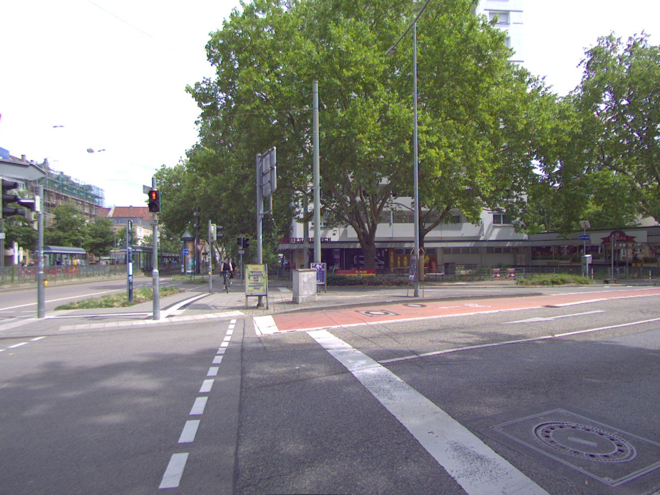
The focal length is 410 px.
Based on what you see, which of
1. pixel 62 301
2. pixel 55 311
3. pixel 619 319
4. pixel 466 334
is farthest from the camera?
pixel 62 301

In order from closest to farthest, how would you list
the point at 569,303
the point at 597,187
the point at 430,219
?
1. the point at 569,303
2. the point at 597,187
3. the point at 430,219

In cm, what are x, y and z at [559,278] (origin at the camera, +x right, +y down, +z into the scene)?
(1406, 181, 2565)

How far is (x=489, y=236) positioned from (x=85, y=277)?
39.0 metres

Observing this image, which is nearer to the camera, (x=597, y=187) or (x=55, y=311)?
(x=55, y=311)

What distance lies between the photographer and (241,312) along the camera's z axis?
11023 millimetres

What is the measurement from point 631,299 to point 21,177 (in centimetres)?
1796

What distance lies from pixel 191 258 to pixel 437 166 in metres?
33.9

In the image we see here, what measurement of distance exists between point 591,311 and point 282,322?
8430mm

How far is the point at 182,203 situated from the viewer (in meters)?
54.4

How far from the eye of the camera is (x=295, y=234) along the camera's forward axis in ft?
141

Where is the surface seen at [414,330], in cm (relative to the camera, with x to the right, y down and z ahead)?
(176, 167, 860)

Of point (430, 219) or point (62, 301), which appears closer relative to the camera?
point (62, 301)

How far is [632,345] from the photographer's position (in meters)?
7.01

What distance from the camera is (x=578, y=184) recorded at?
1468 inches

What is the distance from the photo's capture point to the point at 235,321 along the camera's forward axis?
9.77 m

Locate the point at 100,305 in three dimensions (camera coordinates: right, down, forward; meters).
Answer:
(-7.59, 1.84, 13.09)

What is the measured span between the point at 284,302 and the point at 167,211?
4617 cm

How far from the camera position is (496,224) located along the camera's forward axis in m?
46.4

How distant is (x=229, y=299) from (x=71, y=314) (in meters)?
4.53

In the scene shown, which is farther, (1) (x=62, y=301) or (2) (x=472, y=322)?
(1) (x=62, y=301)

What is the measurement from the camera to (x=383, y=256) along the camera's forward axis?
44.5m

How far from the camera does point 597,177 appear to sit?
94.8 ft
